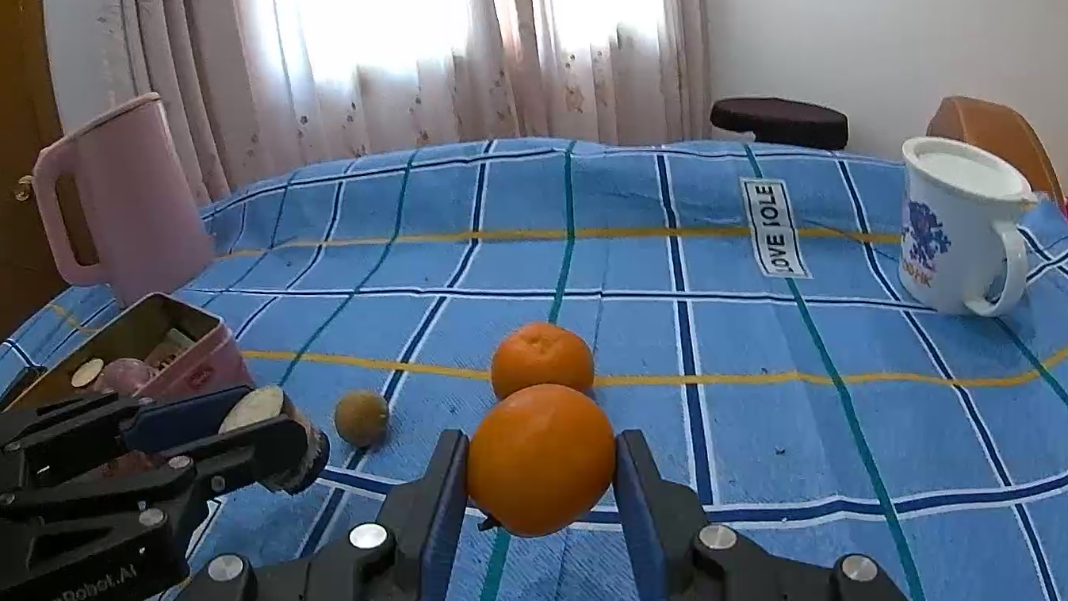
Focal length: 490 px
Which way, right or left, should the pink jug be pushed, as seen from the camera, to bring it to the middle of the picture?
right
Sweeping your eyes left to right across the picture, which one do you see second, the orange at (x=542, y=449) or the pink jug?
the orange
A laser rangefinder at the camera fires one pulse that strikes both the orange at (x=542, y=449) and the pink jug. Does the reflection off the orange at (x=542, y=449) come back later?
no
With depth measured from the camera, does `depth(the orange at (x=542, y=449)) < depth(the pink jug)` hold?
yes
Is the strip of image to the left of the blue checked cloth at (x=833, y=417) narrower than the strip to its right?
no
